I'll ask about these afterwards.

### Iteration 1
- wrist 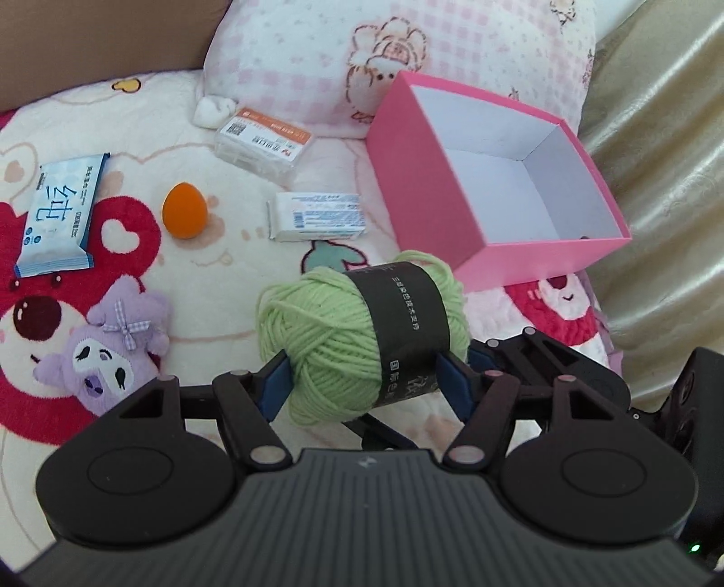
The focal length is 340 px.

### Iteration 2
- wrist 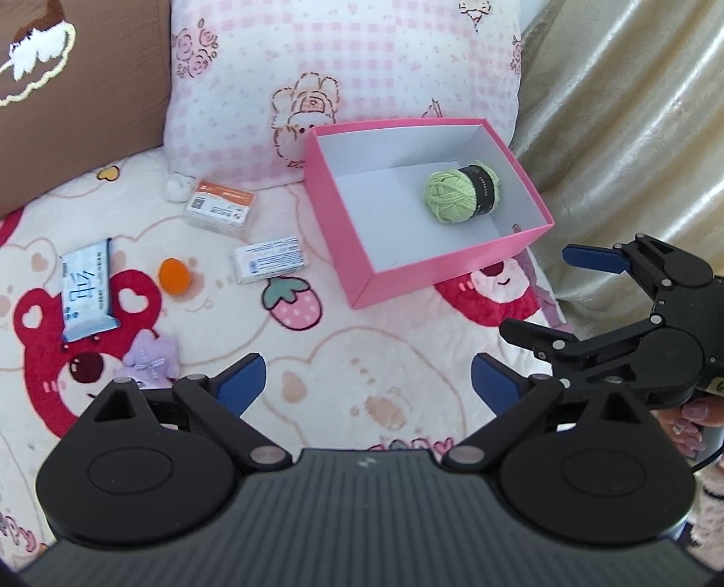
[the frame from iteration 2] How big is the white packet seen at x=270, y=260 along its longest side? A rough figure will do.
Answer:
85 mm
